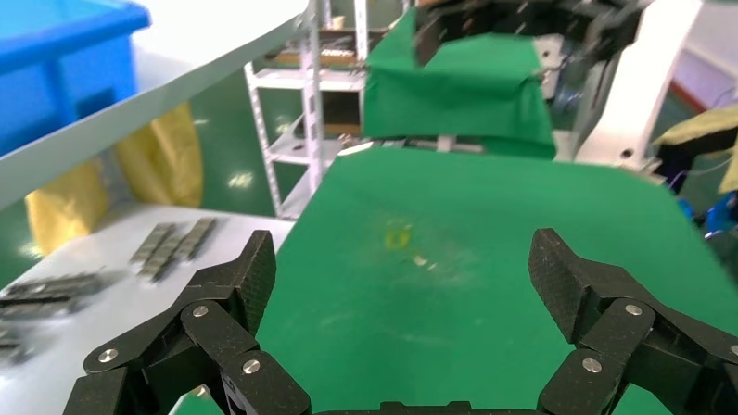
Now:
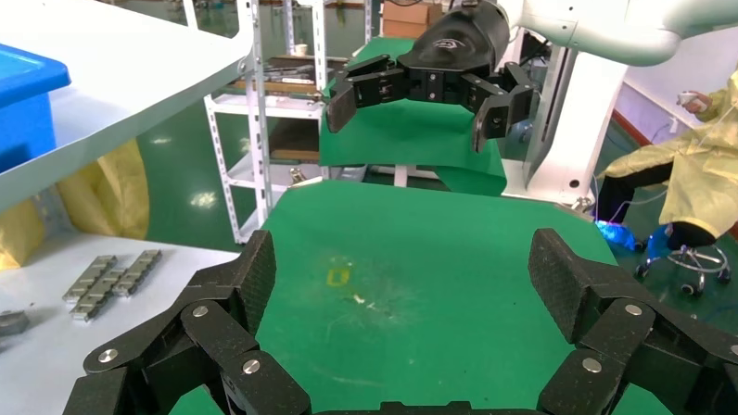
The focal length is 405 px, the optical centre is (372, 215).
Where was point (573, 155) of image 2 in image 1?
[626, 122]
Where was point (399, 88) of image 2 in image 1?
[481, 23]
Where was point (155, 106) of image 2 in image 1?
[222, 59]
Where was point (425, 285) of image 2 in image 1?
[486, 248]
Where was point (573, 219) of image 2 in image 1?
[636, 183]
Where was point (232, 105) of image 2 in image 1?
[274, 78]
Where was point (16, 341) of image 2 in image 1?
[91, 300]
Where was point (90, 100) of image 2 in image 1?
[157, 56]
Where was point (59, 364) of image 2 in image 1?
[131, 322]
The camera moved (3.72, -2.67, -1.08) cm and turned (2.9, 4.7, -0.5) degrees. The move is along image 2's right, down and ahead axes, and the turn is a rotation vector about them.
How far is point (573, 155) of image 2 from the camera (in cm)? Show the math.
In image 1: (626, 122)
Lens distortion: small
With the camera's turn undone = (626, 122) rotated by (-2.9, -4.7, 0.5) degrees = (580, 149)
Shift in x = 580 - 573 = 7 px, too small to triangulate
Depth ≈ 192.8 cm
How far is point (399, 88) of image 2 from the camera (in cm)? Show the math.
In image 1: (481, 23)
Lens distortion: small
With the camera's turn undone = (481, 23) rotated by (-2.9, -4.7, 0.5) degrees = (446, 52)
Shift in x = 446 - 399 = 47 px
Pixels from centre = 446 - 372 = 74 px
Depth = (focal length · move right - pixels from centre · move ahead) / shift = (405 · 3.72 - 74 · (-1.08)) / 47 = (1506.6 - (-79.92)) / 47 = 1586.52 / 47 = 33.8 cm
